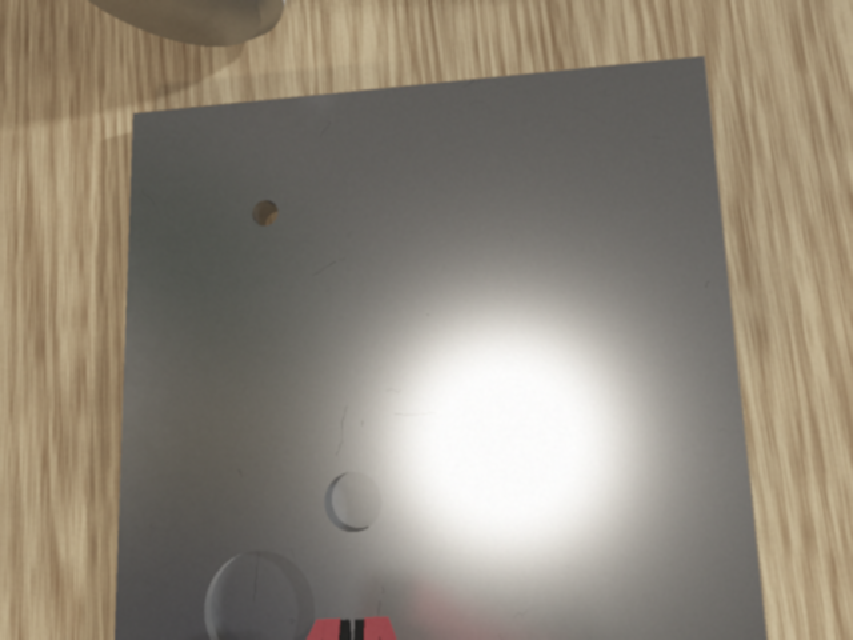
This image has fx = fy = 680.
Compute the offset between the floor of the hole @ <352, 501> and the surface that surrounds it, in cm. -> 0.6cm
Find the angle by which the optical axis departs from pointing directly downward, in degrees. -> 12 degrees
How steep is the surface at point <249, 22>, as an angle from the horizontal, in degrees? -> 90 degrees
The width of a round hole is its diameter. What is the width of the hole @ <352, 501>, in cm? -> 1.2cm
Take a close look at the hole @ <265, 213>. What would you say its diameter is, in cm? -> 0.6cm
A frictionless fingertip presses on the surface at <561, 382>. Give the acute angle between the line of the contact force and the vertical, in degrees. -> 0 degrees
